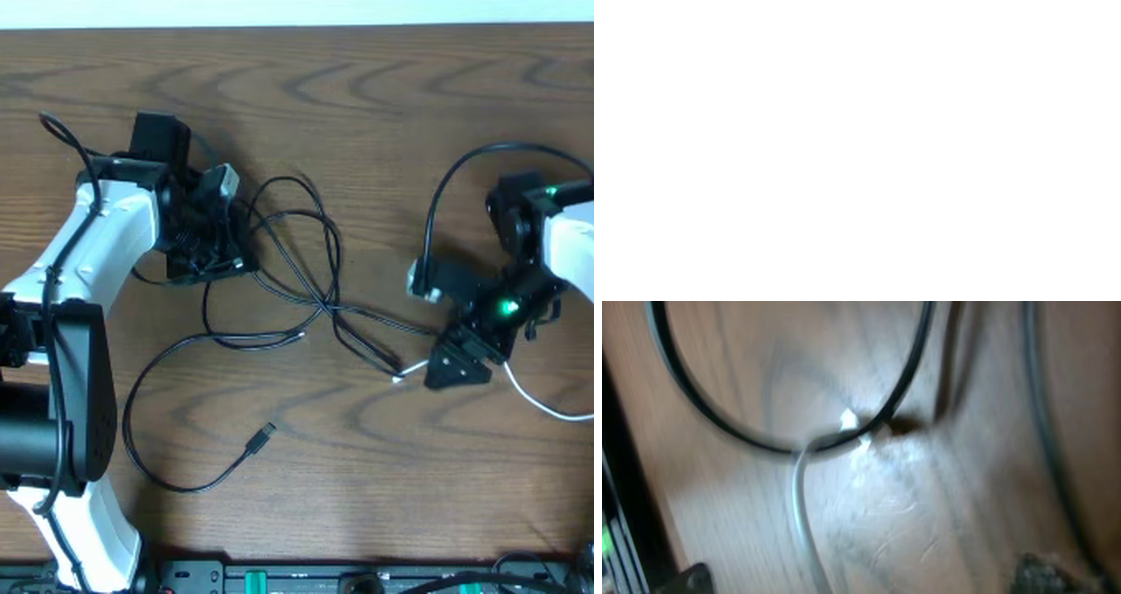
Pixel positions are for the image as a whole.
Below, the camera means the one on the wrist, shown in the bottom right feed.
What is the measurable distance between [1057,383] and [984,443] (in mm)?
30

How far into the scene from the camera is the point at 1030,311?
0.386 ft

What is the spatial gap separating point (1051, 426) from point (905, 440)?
0.05 meters

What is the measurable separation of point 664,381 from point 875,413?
161mm

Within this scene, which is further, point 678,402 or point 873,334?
point 678,402

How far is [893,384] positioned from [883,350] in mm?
14

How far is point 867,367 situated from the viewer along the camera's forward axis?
0.499ft

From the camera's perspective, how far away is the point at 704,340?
0.685ft

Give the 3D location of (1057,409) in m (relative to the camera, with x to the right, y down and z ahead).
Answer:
(0.061, -0.012, 0.117)

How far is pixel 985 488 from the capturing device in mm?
131

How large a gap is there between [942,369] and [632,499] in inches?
9.45

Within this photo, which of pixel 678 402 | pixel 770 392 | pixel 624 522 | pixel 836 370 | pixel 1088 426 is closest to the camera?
pixel 1088 426

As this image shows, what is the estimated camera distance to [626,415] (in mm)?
271

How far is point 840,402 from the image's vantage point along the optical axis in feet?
0.53

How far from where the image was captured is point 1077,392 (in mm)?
113

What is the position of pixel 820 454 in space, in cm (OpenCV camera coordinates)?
(-1.9, 0.3, 17.1)

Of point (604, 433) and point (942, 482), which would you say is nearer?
point (942, 482)

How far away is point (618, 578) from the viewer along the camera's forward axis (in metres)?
0.27

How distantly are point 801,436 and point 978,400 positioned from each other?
84 millimetres

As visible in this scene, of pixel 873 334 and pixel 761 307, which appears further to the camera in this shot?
pixel 761 307

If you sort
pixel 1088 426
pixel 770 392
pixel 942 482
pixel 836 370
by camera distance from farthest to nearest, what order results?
1. pixel 770 392
2. pixel 836 370
3. pixel 942 482
4. pixel 1088 426

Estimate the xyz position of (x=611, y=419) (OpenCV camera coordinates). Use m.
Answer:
(-0.185, -0.021, 0.269)

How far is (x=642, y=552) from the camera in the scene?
0.25 meters
